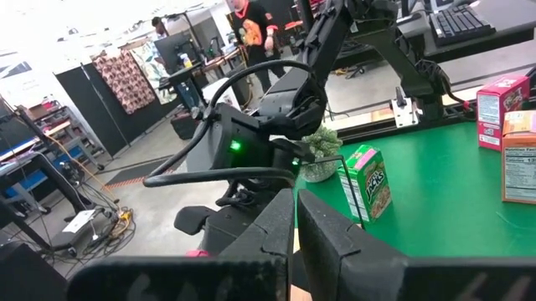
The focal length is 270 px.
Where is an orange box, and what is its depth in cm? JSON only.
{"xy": [517, 155], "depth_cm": 36.7}
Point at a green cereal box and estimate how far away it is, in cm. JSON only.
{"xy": [365, 164], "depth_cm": 44.0}
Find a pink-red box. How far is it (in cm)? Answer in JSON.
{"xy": [501, 97], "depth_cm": 45.7}
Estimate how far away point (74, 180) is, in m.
3.228
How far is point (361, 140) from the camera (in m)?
0.725
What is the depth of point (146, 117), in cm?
563.4
